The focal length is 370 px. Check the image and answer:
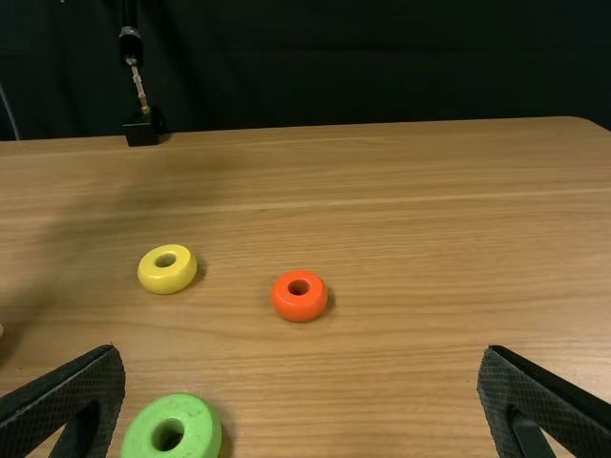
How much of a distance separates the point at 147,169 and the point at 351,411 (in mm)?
413

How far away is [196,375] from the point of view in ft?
0.83

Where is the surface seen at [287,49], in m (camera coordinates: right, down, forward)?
(-0.019, -0.300, 0.609)

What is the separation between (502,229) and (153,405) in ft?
1.12

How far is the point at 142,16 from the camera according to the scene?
1.941 ft

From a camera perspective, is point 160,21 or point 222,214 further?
point 160,21

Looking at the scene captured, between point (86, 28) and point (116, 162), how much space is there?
27.0 centimetres

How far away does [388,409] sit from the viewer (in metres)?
0.23

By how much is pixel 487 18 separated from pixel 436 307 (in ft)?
1.70

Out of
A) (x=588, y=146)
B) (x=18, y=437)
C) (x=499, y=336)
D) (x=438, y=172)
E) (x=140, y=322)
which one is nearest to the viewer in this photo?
(x=18, y=437)

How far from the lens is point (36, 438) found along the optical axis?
67 millimetres

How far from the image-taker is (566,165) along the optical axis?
46.7 cm

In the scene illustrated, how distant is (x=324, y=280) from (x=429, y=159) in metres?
0.27

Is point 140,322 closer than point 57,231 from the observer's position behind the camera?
Yes

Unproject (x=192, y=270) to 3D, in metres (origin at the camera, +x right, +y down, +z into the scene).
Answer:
(-0.092, 0.034, 0.318)

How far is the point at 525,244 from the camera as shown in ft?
1.14

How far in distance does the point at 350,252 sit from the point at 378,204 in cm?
9.0

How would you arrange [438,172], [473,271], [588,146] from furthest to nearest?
[588,146] > [438,172] > [473,271]

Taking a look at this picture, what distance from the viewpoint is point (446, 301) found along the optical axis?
0.970ft

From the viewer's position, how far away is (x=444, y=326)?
27.6 centimetres

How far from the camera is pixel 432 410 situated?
8.91 inches

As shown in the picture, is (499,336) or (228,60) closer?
(499,336)

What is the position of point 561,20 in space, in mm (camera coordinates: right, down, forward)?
(407, -327, 569)
